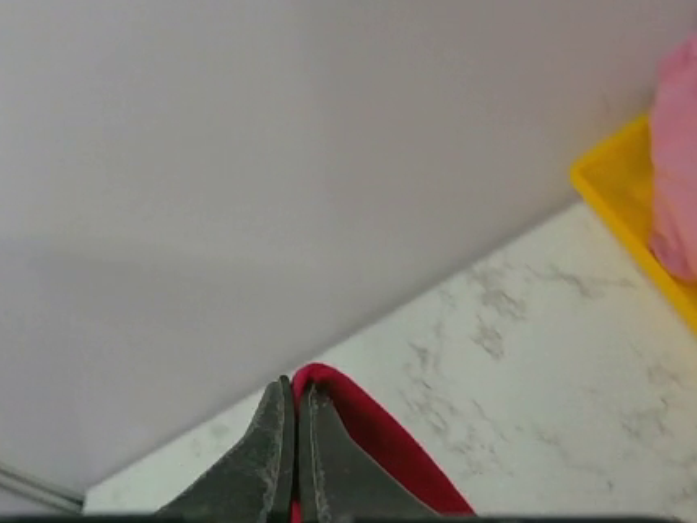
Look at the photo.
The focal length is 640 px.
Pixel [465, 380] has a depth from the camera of 65.4 cm.
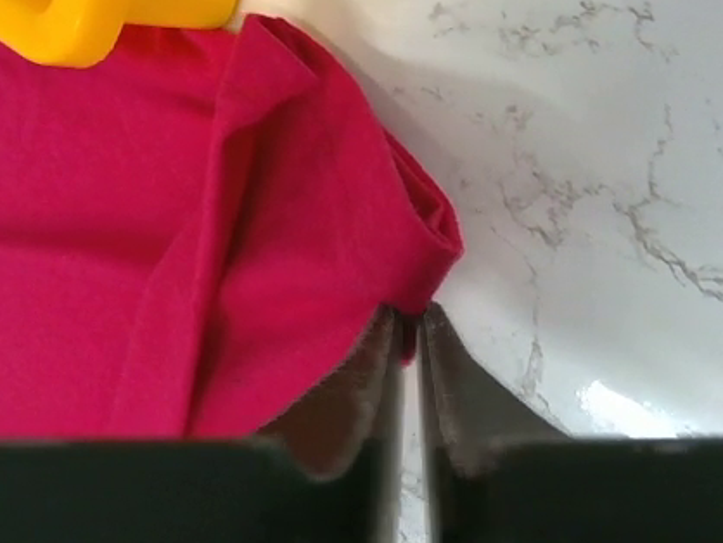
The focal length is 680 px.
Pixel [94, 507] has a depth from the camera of 3.4 cm.
